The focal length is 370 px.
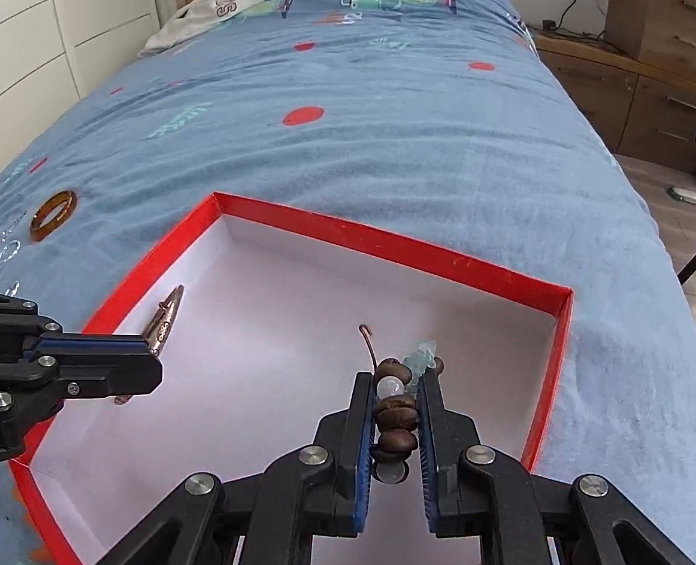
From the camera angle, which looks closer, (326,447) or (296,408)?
(326,447)

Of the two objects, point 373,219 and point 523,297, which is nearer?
point 523,297

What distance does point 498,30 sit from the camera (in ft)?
2.421

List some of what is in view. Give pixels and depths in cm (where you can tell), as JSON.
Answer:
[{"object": "brown beaded bracelet", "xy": [395, 420]}, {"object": "white floor", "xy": [283, 350], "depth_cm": 17.7}, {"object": "amber bangle", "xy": [53, 213]}]

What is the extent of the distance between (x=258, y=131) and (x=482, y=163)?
226 mm

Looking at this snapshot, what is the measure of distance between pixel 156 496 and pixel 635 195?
41.1 cm

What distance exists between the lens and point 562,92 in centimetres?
44.0

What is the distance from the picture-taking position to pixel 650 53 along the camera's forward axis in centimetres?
80.1

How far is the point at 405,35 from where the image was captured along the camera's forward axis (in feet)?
2.030

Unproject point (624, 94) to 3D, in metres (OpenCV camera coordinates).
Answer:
(1.008, -0.730, 0.965)

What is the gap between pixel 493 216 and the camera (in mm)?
217

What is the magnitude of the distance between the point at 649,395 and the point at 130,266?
13.16 inches

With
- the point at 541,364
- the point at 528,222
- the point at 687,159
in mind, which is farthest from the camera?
the point at 687,159

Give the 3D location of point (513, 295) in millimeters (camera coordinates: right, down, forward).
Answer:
(73, 6, 152)

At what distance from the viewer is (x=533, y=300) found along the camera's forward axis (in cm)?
14.8

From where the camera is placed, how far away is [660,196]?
962 mm

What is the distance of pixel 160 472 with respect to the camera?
0.144 meters

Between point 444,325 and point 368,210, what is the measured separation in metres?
0.099
